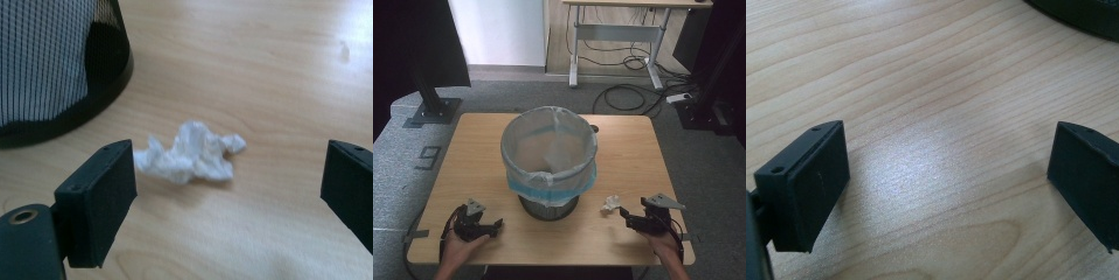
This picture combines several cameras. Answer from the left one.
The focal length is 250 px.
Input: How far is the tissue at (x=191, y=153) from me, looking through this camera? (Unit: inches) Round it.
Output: 7 in
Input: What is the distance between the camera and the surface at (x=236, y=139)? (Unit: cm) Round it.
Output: 18 cm
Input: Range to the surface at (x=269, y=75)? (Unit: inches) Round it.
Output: 9 in
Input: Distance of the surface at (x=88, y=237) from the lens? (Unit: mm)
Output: 68 mm
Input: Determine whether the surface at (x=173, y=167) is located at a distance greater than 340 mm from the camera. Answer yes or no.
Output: no
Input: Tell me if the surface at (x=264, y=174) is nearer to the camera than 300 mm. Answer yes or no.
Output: yes
